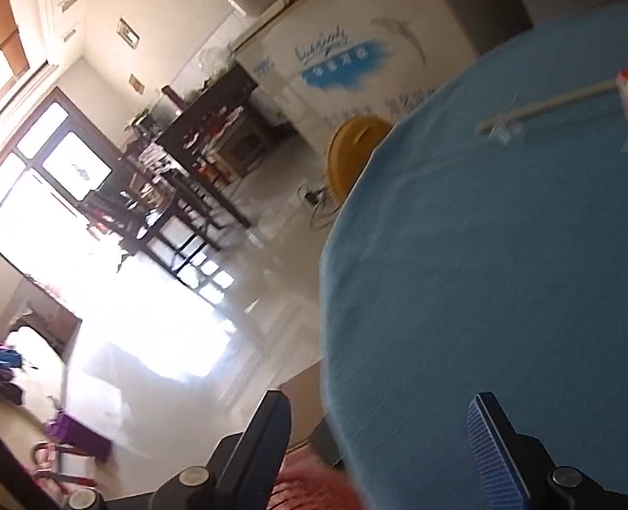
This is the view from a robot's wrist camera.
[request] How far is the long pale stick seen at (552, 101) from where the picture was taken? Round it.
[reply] ~34 cm
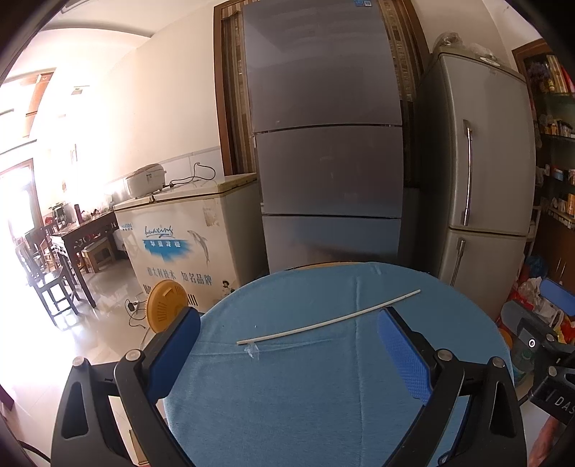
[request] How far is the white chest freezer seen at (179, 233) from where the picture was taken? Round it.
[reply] ~118 cm
